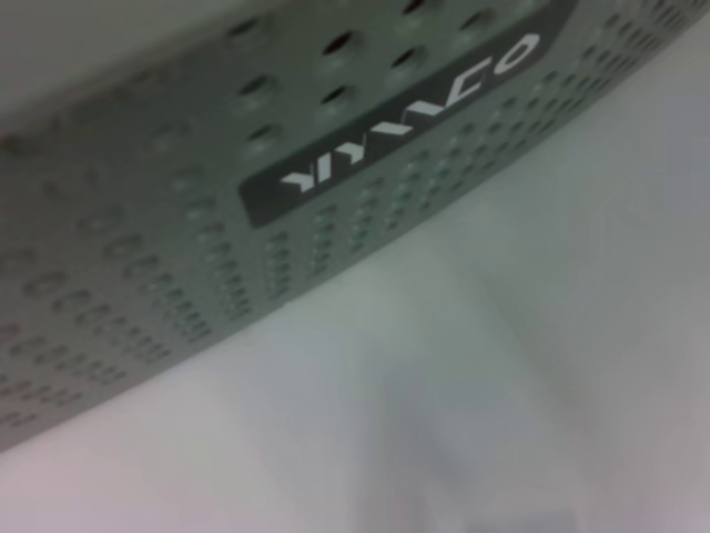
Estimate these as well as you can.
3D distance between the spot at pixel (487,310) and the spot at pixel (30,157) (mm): 157
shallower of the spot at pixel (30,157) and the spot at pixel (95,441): spot at pixel (30,157)
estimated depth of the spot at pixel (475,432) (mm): 190
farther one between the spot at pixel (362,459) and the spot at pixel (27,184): spot at pixel (362,459)
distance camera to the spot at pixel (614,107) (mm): 216
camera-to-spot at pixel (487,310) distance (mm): 198
